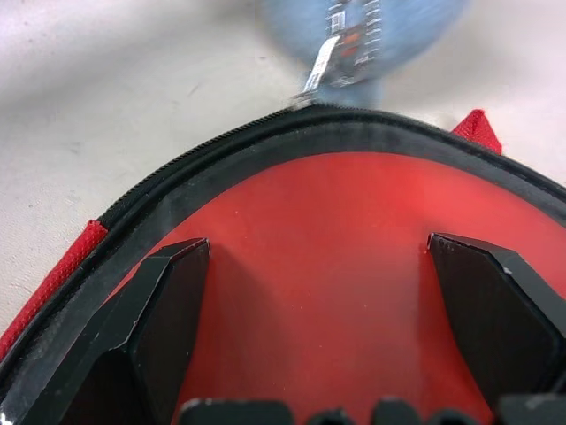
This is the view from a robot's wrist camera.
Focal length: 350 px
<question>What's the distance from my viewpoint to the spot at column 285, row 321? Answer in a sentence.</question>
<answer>In camera coordinates, the spot at column 285, row 321 has a depth of 0.095m.</answer>
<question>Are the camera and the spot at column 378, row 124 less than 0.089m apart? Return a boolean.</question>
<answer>False</answer>
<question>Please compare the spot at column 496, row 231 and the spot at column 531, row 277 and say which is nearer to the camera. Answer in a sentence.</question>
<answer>Comparing how far the spot at column 496, row 231 and the spot at column 531, row 277 are from the camera, the nearer is the spot at column 531, row 277.</answer>
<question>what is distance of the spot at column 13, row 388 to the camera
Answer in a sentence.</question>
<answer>By my estimate, the spot at column 13, row 388 is 0.080m from the camera.</answer>
